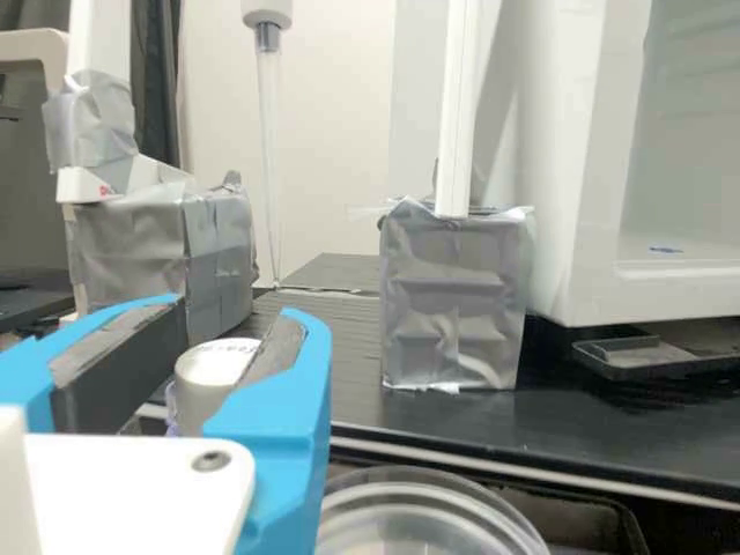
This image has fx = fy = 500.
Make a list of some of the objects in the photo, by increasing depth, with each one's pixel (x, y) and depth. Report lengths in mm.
- clear plastic petri dish: [375, 510]; 200 mm
- white open box: [618, 121]; 299 mm
- silver tape wrapped block: [453, 293]; 314 mm
- black plastic tray: [642, 357]; 329 mm
- silver tape wrapped block: [90, 123]; 351 mm
- silver tape wrapped block: [174, 237]; 352 mm

